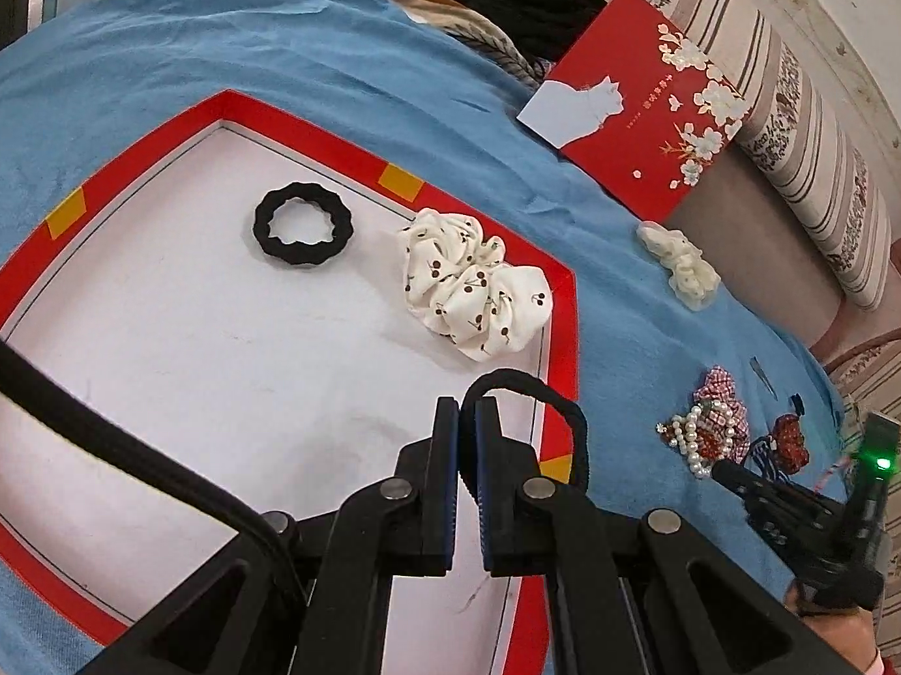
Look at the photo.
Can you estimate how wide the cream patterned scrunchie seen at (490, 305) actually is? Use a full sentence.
A grasp on the cream patterned scrunchie seen at (490, 305) requires a jaw opening of about 8.1 cm.

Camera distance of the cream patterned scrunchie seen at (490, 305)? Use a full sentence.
The depth of the cream patterned scrunchie seen at (490, 305) is 18.3 cm.

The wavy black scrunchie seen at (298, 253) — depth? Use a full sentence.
The z-distance from the camera to the wavy black scrunchie seen at (298, 253) is 17.8 cm.

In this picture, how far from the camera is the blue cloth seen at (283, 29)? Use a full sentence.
The z-distance from the camera to the blue cloth seen at (283, 29) is 31.9 cm.

